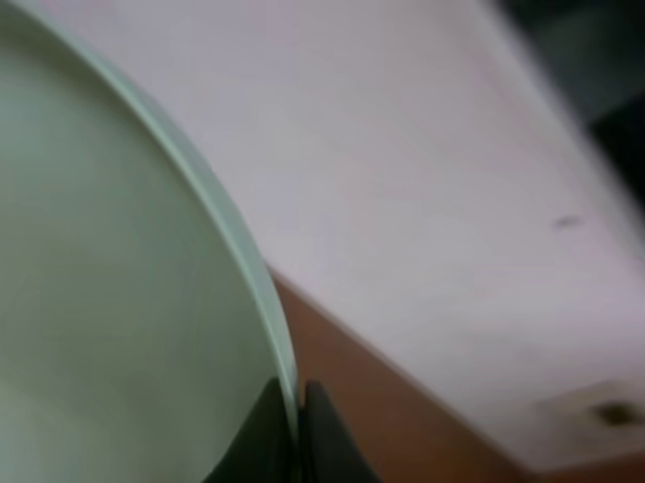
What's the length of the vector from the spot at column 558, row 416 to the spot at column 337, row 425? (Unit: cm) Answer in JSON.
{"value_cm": 87.7}
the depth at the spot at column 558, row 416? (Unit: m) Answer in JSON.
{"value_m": 0.793}
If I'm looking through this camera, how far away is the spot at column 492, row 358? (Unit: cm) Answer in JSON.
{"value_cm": 71.0}
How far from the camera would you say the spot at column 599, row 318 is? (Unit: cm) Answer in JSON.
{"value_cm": 63.3}
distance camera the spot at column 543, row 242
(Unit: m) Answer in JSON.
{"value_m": 0.559}
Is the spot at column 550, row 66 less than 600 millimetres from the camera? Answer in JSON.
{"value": true}
